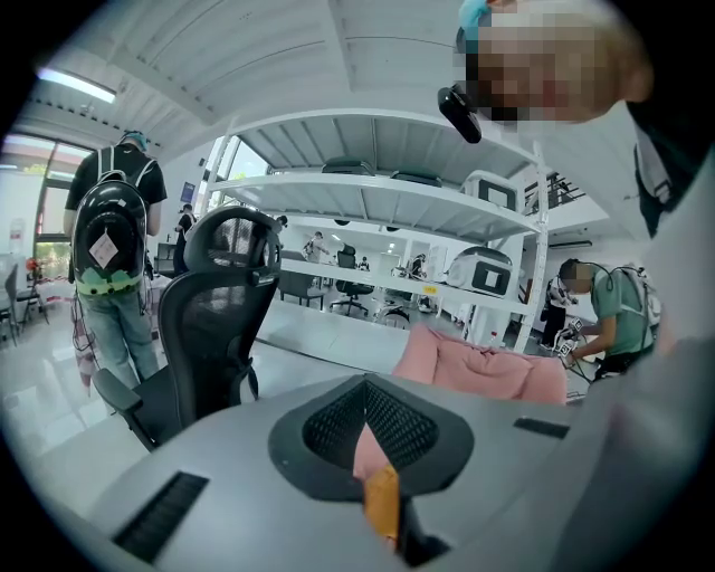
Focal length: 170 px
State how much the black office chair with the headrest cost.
I can't tell from the photo what the black office chair cost.
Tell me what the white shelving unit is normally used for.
It is normally used for storing things and keeping them organised.
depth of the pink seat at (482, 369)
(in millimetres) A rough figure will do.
487 mm
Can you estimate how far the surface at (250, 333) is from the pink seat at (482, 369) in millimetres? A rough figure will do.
855 mm
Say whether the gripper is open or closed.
It looks closed.
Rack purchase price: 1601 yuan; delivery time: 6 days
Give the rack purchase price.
The rack purchase price is 1601 yuan.
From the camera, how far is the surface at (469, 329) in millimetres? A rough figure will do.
1200 mm
